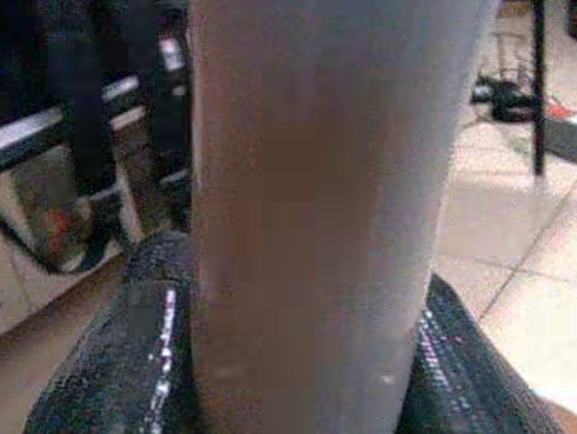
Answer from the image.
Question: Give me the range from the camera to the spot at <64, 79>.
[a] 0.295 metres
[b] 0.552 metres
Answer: [b] 0.552 metres

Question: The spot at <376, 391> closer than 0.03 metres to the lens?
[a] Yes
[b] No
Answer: [b] No

